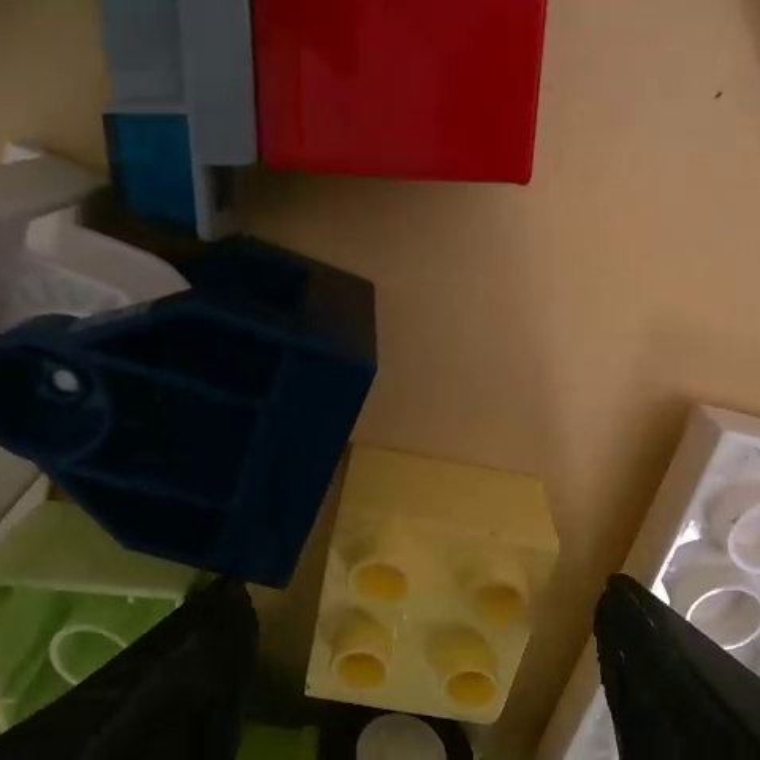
camera to the white block located at column 740, row 554 distance pls
In m, please. Leave out the unit.

0.099

the red block located at column 399, row 81 less than 0.05 meters from the end effector fingertips
(yes/no)

No

Where along the depth axis is the light green block located at column 76, row 608, counting from the camera (m)? Leave out the unit.

0.086

Report fingertip-to-pale yellow block located at column 431, row 588 range. In m, please. Leave out the unit.

0.007

gripper axis vs the white block located at column 740, row 554: inside 0.03 meters? (yes/no)

No

Exercise: find the lateral displacement from the fingertips to the light green block located at column 76, row 608. In m, please.

left by 0.049

